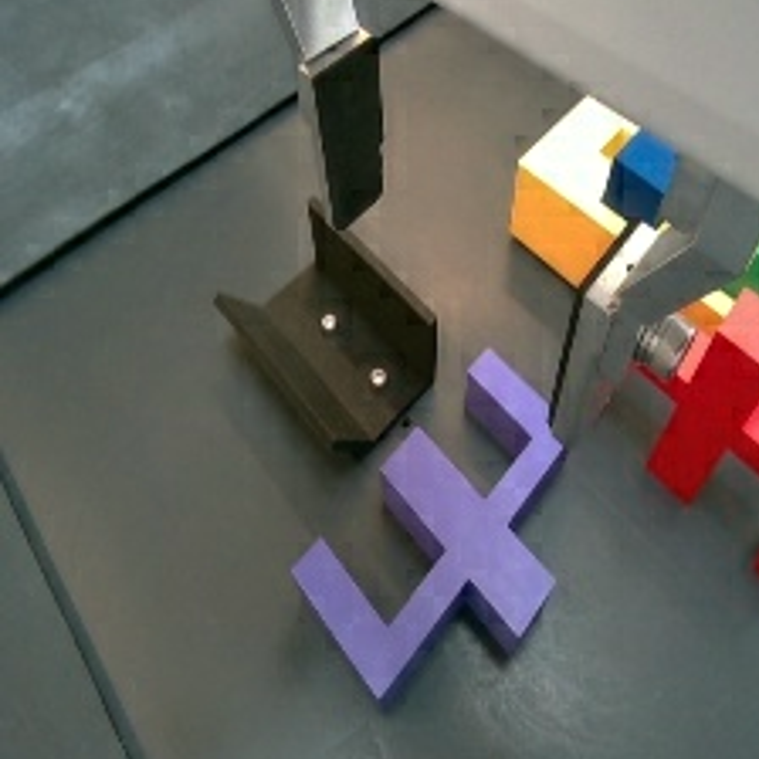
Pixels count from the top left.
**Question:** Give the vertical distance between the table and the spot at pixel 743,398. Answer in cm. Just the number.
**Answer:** 8.1

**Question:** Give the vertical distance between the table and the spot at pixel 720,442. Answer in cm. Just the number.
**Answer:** 5.1

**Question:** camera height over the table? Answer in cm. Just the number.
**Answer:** 29.1

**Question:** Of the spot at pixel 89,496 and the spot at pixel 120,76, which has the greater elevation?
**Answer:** spot at pixel 120,76

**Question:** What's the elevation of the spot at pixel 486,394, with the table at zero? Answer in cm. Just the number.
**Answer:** 2.7

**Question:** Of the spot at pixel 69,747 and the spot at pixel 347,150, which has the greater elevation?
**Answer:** spot at pixel 347,150

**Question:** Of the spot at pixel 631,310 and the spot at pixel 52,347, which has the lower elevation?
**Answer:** spot at pixel 52,347

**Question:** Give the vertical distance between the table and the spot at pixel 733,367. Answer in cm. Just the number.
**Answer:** 9.0

